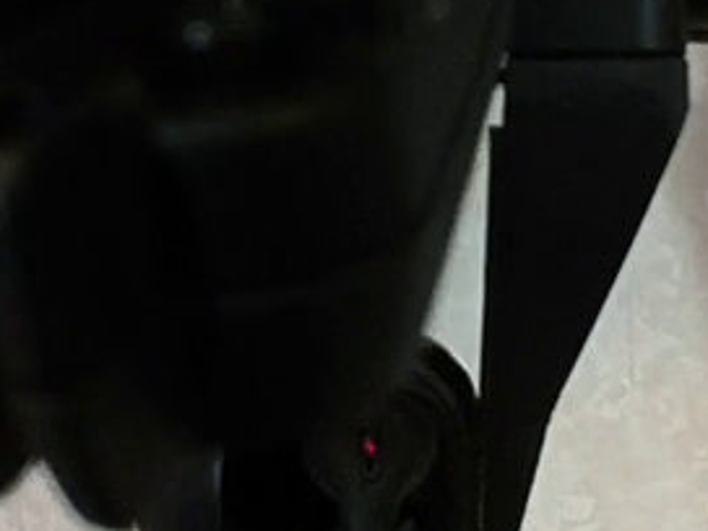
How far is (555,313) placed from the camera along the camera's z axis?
110 mm

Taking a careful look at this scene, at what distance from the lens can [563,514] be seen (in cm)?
41.2

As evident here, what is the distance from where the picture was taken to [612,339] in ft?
1.324

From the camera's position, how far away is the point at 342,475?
10.7cm

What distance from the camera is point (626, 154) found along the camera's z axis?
10.1 centimetres

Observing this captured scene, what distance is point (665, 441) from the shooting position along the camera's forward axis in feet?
1.293
